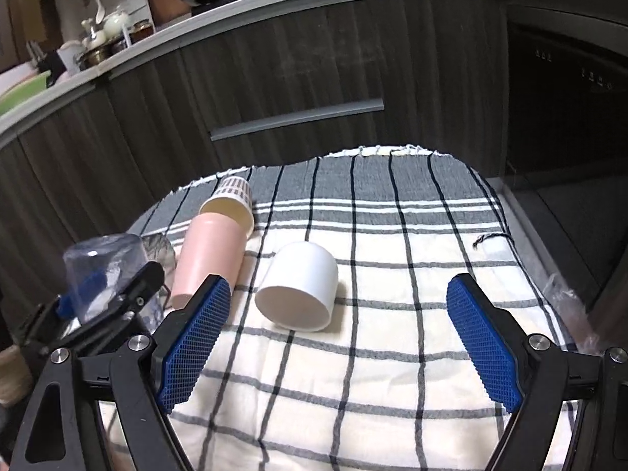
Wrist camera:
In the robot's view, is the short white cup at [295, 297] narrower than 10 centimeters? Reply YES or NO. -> YES
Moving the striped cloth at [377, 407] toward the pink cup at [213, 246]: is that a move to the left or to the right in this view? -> Left
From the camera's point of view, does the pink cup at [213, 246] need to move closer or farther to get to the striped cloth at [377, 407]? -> Closer
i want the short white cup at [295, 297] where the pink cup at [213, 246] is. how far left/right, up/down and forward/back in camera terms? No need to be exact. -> 10 centimeters left, 3 centimeters up, 6 centimeters forward
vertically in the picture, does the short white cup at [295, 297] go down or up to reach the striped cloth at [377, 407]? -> Down
